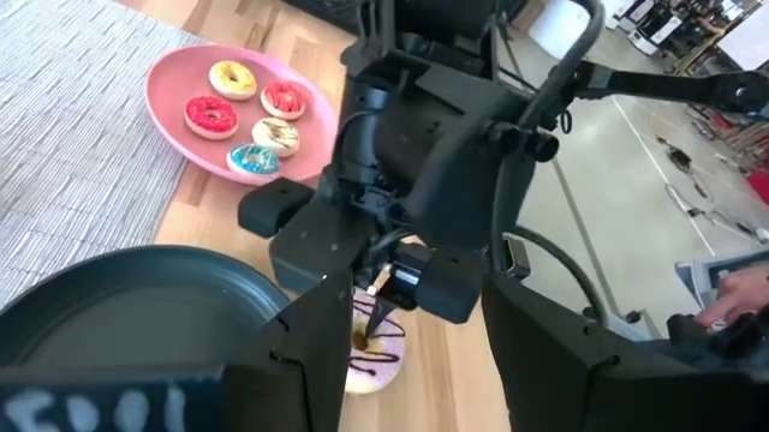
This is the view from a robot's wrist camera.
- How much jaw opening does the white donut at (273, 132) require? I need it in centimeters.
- Approx. 5.0 centimeters
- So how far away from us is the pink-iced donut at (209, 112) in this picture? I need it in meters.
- Approx. 0.384 meters
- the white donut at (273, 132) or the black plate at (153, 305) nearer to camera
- The black plate
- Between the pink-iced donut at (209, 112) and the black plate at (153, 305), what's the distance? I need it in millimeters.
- Approx. 200 millimeters
